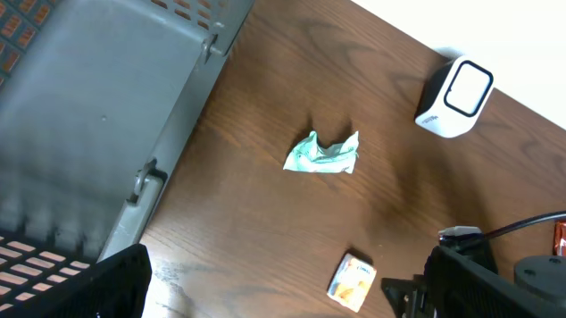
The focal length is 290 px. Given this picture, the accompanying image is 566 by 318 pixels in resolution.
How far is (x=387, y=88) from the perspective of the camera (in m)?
0.56

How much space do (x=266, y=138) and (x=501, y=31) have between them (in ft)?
1.48

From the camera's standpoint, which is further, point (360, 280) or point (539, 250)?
point (539, 250)

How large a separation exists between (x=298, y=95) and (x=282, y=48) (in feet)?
0.30

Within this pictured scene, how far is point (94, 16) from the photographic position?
45.6 centimetres

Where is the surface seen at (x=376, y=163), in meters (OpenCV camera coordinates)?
(0.173, 0.007, 0.535)

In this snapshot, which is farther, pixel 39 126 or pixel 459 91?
pixel 459 91

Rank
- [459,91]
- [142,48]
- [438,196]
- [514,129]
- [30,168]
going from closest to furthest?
1. [30,168]
2. [142,48]
3. [459,91]
4. [438,196]
5. [514,129]

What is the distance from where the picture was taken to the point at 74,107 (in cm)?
43.3

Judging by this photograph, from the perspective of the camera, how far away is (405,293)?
0.34m

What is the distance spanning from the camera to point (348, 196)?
1.688ft

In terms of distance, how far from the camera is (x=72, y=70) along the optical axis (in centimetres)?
43.9

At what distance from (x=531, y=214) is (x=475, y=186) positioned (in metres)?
0.15

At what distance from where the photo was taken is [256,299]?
458 mm

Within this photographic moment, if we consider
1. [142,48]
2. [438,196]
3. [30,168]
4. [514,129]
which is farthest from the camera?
[514,129]

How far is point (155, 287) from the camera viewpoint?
428 mm

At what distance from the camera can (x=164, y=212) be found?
445 millimetres

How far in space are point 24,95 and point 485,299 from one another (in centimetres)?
56.5

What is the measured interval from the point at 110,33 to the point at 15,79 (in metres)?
0.15

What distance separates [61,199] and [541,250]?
2.889 ft

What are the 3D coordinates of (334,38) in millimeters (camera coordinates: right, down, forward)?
(98, -229, 552)

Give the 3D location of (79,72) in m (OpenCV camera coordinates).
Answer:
(-0.310, -0.132, 0.441)

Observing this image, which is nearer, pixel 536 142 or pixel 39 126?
pixel 39 126
